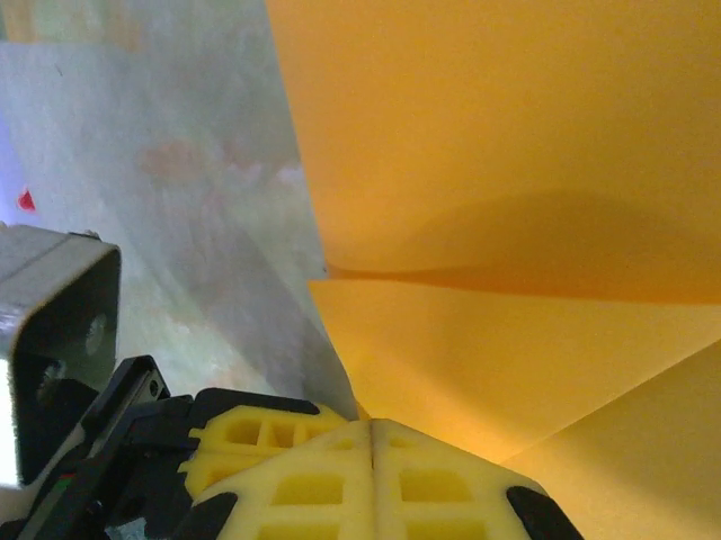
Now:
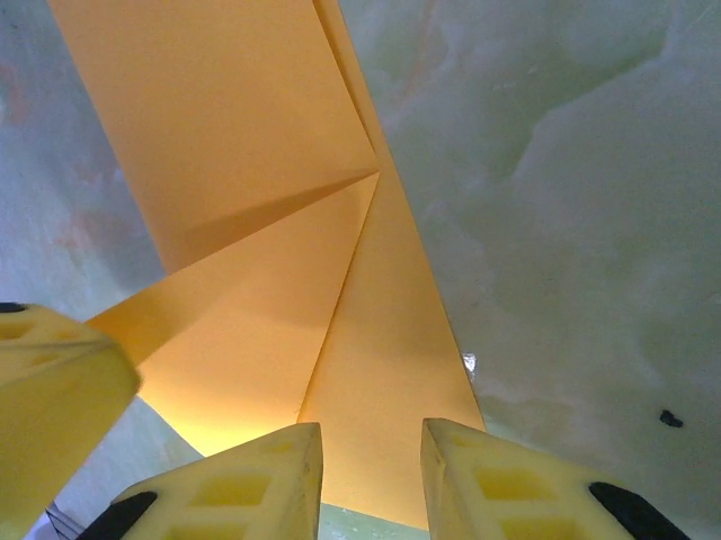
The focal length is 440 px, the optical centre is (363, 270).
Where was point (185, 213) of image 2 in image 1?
[378, 251]
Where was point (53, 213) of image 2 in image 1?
[180, 183]
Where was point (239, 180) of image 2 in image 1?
[490, 248]
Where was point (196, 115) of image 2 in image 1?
[445, 147]
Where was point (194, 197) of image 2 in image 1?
[400, 240]
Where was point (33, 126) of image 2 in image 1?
[178, 86]
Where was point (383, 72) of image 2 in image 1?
out of view
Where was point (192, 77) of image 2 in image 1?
[457, 97]
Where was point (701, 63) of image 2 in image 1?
out of view
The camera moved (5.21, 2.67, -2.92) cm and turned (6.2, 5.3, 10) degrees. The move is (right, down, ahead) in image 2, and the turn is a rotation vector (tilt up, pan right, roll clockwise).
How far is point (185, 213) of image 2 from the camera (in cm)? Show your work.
In image 1: (378, 251)
Lens distortion: small
Without the rotation = (378, 251) rotated by (-6.2, -5.3, -10) degrees = (338, 300)
Disparity in x = 338 - 185 = 153 px
Pixels from centre = 338 - 363 = -25 px
Depth = (focal length * move right - pixels from centre * move ahead) / disparity = (440 * 5.21 - (-25) * (-2.92)) / 153 = (2292.4 - 73) / 153 = 2219.4 / 153 = 14.5 cm
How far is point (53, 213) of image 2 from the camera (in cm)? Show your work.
In image 1: (180, 183)
Lens distortion: small
Without the rotation = (180, 183) rotated by (-6.2, -5.3, -10) degrees = (124, 266)
Disparity in x = 124 - 53 = 71 px
Pixels from centre = 124 - 363 = -239 px
Depth = (focal length * move right - pixels from centre * move ahead) / disparity = (440 * 5.21 - (-239) * (-2.92)) / 71 = (2292.4 - 697.88) / 71 = 1594.52 / 71 = 22.5 cm
